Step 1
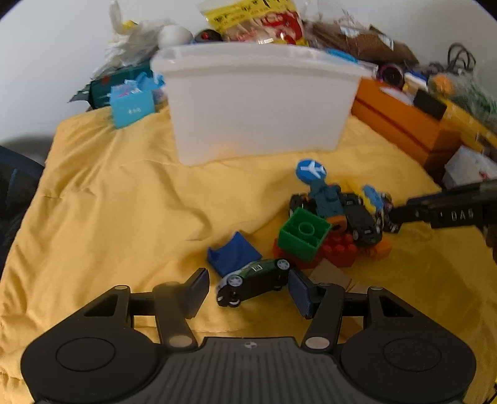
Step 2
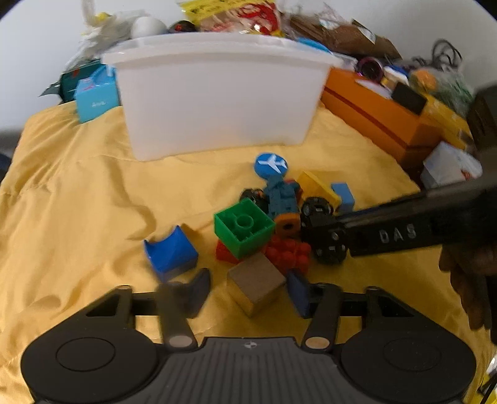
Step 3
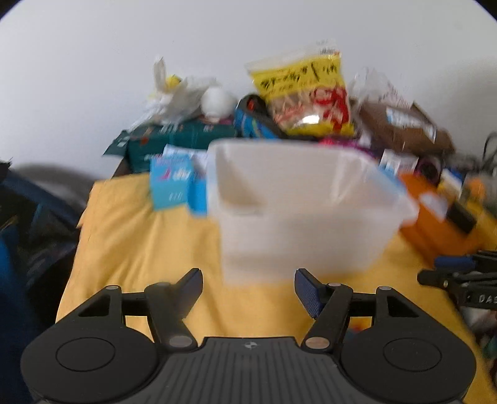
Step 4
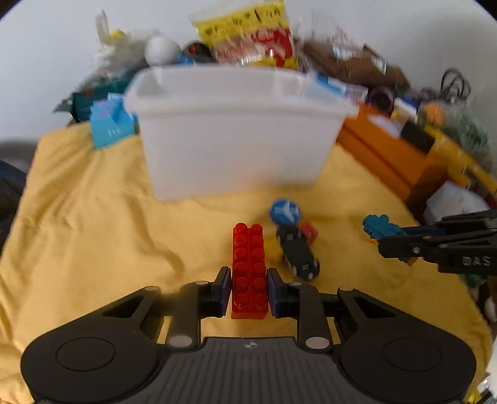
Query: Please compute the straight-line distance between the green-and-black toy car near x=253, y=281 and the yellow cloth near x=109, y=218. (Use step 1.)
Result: 164 millimeters
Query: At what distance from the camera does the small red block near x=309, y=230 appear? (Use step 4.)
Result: 256 millimeters
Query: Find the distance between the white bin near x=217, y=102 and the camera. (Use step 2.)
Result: 228 millimeters
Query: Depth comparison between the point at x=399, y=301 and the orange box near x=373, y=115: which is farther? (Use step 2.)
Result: the orange box near x=373, y=115
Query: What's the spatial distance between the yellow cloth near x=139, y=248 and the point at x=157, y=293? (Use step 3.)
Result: 274 millimeters
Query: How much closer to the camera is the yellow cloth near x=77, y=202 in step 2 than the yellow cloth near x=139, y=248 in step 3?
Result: 139 millimeters
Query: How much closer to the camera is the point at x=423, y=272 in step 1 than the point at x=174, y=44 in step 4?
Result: 260 millimeters
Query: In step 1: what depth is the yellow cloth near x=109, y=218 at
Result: 210 millimeters
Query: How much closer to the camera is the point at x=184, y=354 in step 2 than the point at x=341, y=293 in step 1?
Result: 36 millimeters
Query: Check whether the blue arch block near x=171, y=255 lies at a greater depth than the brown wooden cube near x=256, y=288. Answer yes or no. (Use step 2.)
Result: yes
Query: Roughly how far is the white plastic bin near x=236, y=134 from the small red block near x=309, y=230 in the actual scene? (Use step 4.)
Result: 133 millimeters
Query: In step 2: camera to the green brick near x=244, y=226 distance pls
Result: 159 millimeters
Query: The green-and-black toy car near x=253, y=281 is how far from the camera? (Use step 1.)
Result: 158 millimeters
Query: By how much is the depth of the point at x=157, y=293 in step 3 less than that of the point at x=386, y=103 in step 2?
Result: 221 millimeters
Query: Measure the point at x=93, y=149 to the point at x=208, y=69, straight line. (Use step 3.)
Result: 454 millimeters
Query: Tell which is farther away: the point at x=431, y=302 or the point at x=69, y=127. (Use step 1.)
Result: the point at x=69, y=127
